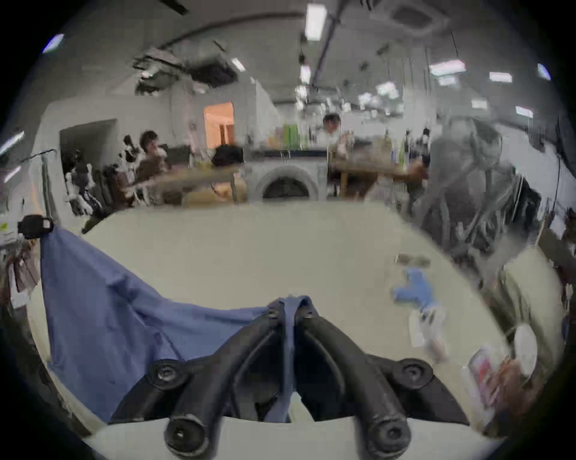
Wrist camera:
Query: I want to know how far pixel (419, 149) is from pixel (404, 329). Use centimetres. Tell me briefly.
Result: ~159.0 centimeters
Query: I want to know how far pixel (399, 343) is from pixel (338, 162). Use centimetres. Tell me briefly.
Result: ~111.4 centimeters
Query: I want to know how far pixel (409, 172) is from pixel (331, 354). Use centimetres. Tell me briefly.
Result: ~144.3 centimeters
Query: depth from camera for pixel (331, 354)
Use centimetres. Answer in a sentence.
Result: I'd say 6.2 centimeters.
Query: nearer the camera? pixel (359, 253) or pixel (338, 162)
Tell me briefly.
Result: Looks like pixel (359, 253).
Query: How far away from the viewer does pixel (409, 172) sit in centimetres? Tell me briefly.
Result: 105.3 centimeters, roughly.
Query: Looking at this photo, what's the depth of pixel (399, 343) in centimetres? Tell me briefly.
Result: Around 24.8 centimeters.
